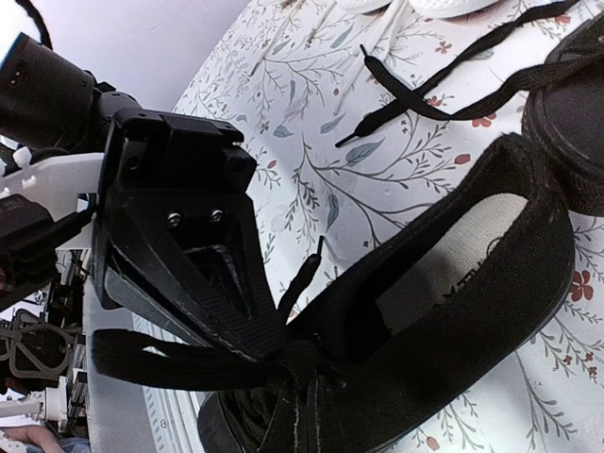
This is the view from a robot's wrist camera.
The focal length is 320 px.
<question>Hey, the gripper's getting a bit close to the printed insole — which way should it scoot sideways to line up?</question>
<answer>right</answer>
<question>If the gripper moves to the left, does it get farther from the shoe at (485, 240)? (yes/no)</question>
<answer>yes</answer>
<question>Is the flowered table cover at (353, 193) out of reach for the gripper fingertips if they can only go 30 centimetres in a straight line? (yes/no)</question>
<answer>no</answer>
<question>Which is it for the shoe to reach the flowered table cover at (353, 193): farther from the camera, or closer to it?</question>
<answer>farther</answer>
